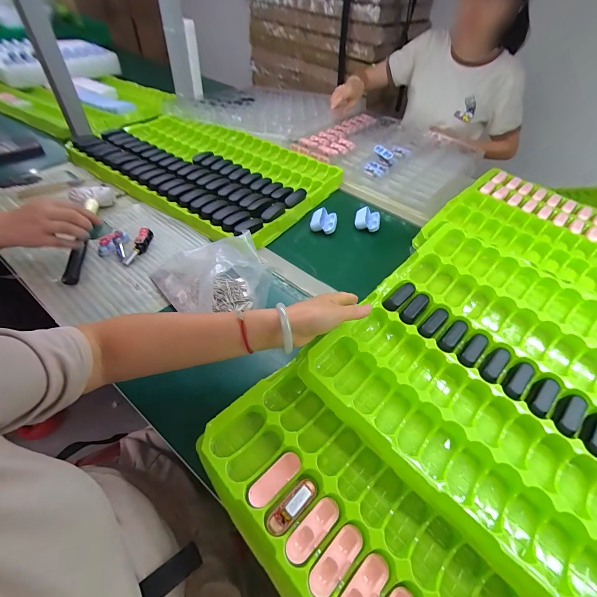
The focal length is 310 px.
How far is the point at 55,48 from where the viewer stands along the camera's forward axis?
693mm

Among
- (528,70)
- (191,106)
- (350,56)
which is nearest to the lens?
(191,106)

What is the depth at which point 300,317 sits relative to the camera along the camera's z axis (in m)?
0.364

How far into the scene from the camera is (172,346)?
1.124ft

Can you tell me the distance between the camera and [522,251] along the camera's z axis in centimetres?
58.6

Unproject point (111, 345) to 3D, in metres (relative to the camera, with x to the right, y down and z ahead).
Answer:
(-0.198, 0.050, 0.328)

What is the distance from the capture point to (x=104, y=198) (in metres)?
0.632

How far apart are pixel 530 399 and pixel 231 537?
1.418 ft

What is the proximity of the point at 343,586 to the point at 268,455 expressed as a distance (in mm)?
133

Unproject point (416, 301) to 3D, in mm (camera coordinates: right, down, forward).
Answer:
(179, 4, 469)

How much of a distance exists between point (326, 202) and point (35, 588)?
72.1cm

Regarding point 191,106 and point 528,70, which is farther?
point 528,70

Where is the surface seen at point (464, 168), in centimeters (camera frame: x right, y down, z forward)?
(48.0, -37.6, 89.6)

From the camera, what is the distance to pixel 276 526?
1.020 feet

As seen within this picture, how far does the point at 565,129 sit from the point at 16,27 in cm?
201.8

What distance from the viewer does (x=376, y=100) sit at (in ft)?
4.654

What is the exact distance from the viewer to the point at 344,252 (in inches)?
26.04

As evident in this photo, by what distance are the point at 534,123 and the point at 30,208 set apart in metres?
1.622

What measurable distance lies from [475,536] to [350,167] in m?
0.792

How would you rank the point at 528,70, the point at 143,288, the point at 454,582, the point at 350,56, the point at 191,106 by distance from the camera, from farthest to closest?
the point at 350,56 > the point at 528,70 > the point at 191,106 > the point at 143,288 > the point at 454,582

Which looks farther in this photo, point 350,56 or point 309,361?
point 350,56

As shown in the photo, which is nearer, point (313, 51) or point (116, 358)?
point (116, 358)

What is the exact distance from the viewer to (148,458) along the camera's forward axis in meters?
0.457
